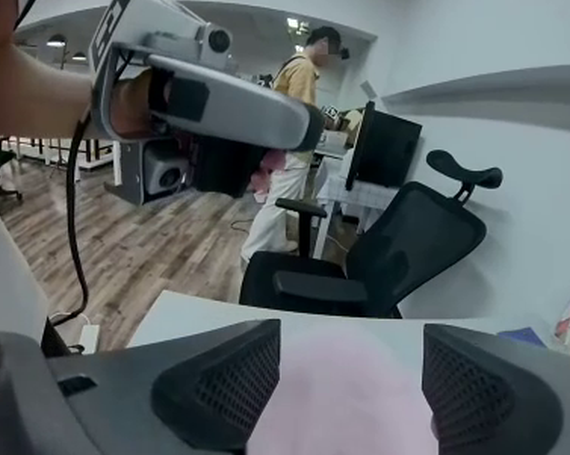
Compute the depth of pixel (291, 339) in camera coordinates. Give it in centimeters. Just the number.
39.2
Is pixel (232, 204) set back farther from the camera than pixel (360, 319)? True or false?
true
Does pixel (483, 229) fall at a range of less than 100 centimeters from the camera? True or false?
true
What depth does the camera see pixel (511, 206) at (centimeters)? Just the number.
56.9
Find the real distance, not the image one, between pixel (531, 53) and pixel (408, 420). Give it in centimeters. Just the number.
103.6
Is pixel (531, 53) farther from the camera than pixel (408, 420), or is it the other way around?
pixel (531, 53)
